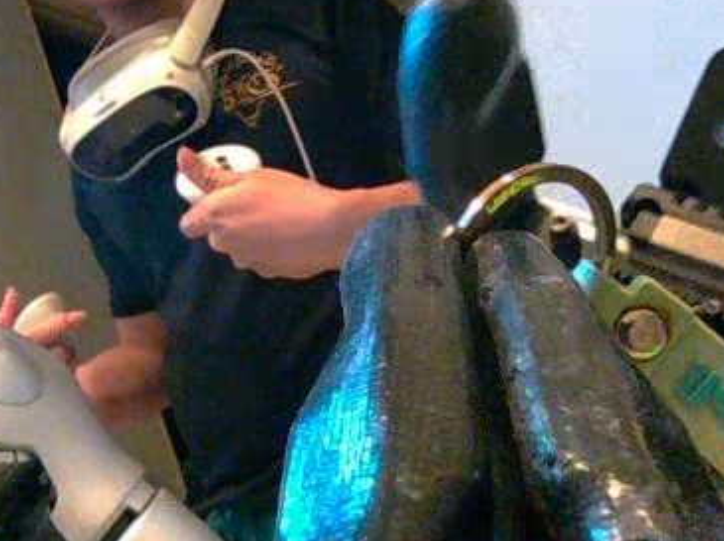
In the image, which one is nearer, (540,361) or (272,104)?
(540,361)

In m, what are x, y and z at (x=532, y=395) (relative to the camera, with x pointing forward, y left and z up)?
(0.066, -0.014, -0.010)

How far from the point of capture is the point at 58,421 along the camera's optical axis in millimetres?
294

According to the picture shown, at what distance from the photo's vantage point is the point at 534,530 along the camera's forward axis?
0.218 feet

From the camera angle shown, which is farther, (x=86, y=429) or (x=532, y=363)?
(x=86, y=429)

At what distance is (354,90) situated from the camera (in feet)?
2.674

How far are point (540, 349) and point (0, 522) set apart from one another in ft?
0.846

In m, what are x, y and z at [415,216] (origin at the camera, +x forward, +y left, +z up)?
(0.090, -0.006, 0.006)

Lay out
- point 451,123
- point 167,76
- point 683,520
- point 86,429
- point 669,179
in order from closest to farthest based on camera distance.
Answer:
point 683,520 < point 451,123 < point 669,179 < point 86,429 < point 167,76

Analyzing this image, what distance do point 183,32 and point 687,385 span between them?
775 mm

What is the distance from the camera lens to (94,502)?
287 mm

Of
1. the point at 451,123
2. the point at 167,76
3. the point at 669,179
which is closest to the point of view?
the point at 451,123

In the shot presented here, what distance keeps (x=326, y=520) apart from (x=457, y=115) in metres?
0.088

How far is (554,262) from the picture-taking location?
0.277 feet

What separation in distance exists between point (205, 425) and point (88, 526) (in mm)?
624

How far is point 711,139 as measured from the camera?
0.581ft

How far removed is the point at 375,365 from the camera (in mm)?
66

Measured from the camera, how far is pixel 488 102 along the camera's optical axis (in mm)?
131

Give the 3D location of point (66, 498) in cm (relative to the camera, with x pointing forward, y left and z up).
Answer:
(28.4, 10.0, -7.7)

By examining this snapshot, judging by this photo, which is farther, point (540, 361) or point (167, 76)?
point (167, 76)

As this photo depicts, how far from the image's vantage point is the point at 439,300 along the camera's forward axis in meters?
0.073

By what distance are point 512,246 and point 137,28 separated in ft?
2.690

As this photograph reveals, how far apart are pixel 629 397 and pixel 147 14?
33.10 inches
